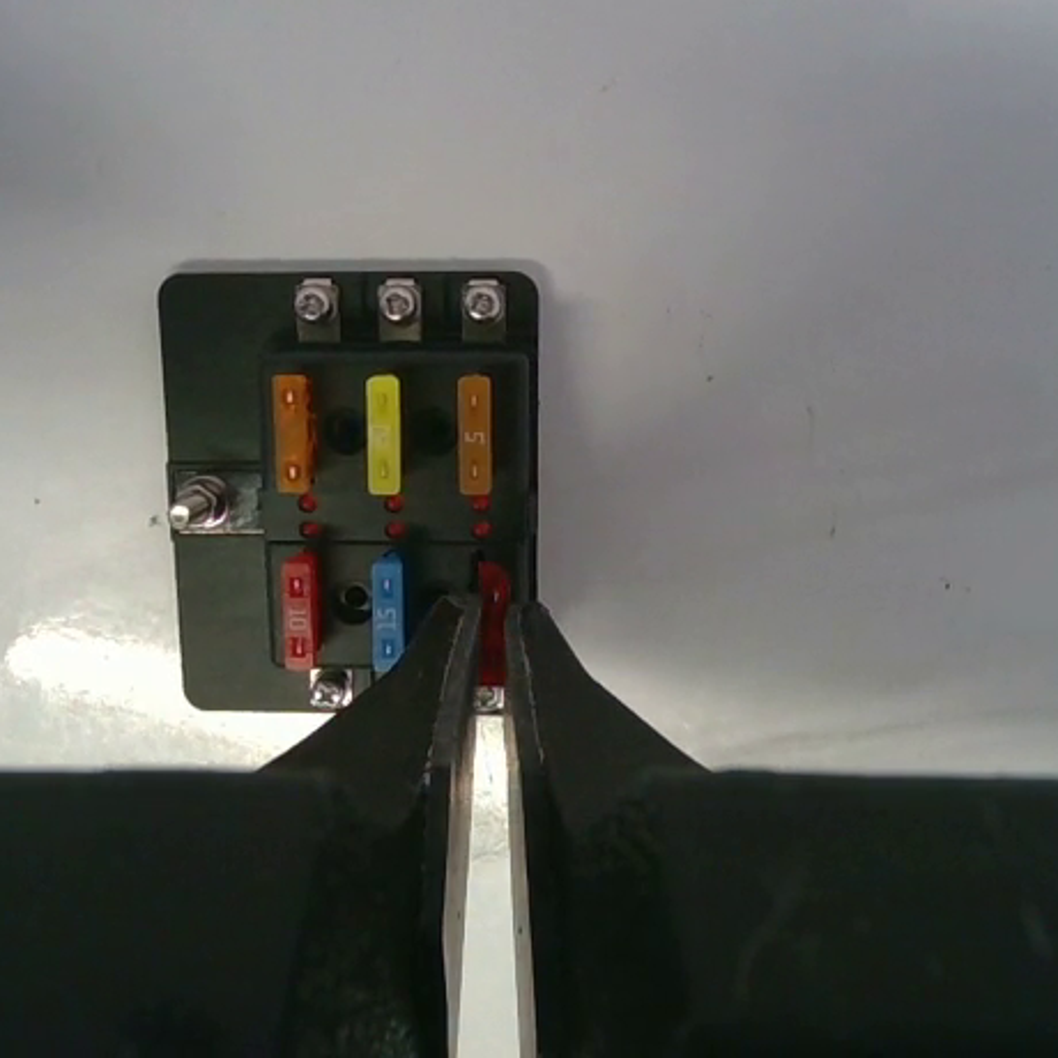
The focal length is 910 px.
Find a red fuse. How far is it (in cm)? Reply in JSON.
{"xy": [300, 573], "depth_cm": 14.7}
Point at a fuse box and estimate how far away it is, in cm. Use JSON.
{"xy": [350, 408], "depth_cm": 14.7}
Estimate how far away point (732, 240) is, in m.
0.161
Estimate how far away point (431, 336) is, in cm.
15.9
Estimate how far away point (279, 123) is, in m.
0.159
